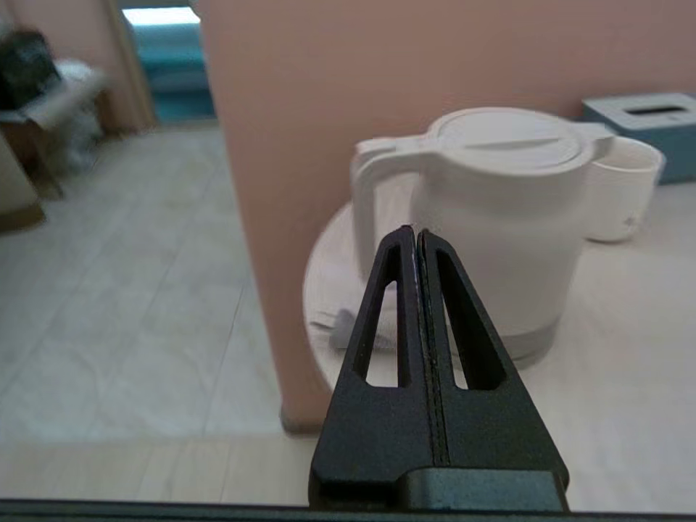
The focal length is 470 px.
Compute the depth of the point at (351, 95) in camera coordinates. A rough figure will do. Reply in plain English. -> Looks like 0.7 meters.
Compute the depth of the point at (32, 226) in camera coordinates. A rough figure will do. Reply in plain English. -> Looks like 2.1 meters.
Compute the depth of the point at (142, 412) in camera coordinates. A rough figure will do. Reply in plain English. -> Looks like 1.3 meters.
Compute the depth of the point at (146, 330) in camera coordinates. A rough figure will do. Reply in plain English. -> Looks like 1.6 meters.
